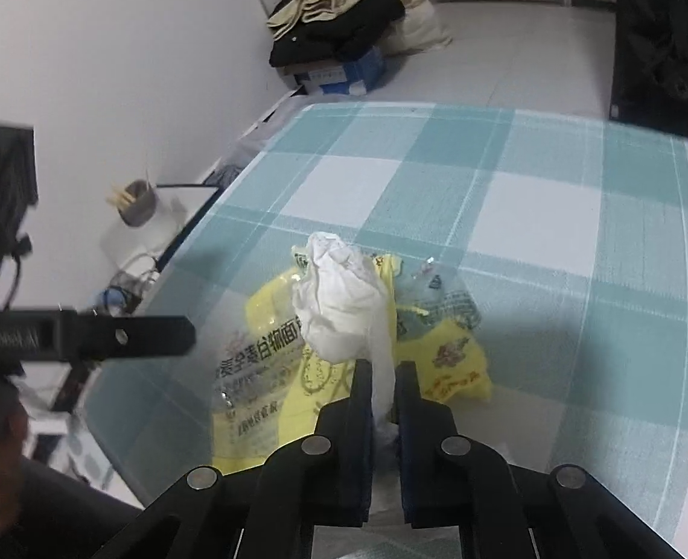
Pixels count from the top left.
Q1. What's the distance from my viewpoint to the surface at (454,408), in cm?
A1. About 15.5 cm.

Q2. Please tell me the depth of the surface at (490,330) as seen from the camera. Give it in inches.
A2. About 6.7 in.

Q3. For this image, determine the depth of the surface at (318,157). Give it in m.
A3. About 0.305 m.

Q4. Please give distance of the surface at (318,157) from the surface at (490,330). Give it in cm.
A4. About 20.9 cm.

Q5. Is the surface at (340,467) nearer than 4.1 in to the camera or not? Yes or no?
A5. Yes.

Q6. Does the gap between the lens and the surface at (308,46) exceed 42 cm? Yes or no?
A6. Yes.

